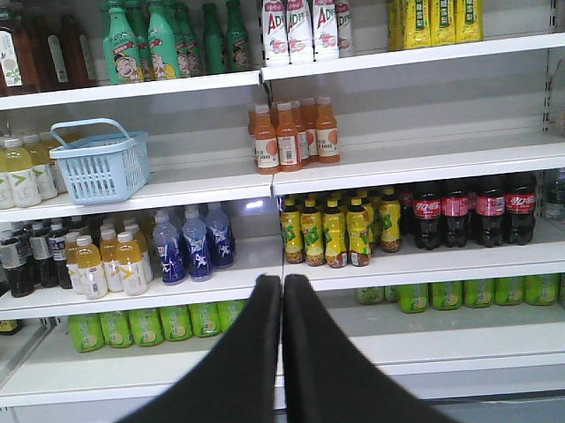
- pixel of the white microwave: White microwave not found.
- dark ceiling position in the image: Not in this picture.
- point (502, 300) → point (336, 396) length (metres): 1.6
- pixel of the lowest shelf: (423, 337)
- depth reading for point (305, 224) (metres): 1.3
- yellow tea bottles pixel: (335, 232)
